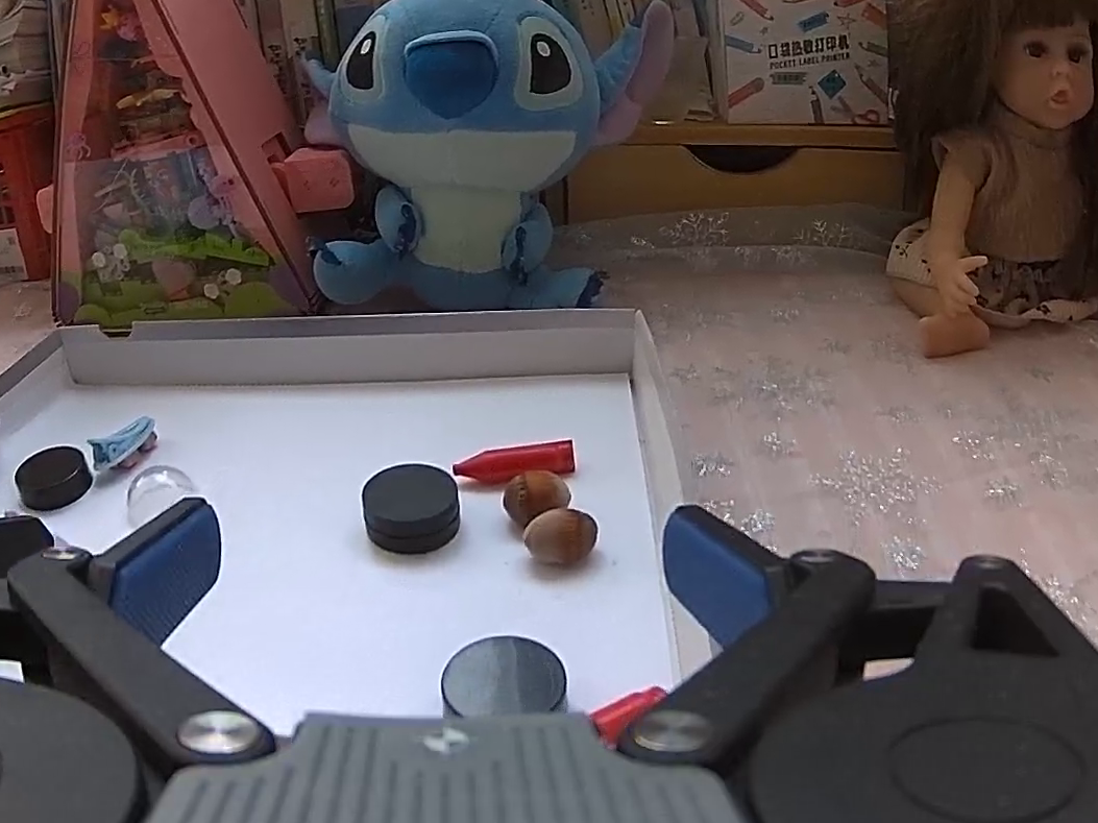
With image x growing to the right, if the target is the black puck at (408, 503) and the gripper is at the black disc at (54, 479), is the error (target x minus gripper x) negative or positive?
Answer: positive
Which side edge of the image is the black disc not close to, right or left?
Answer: right
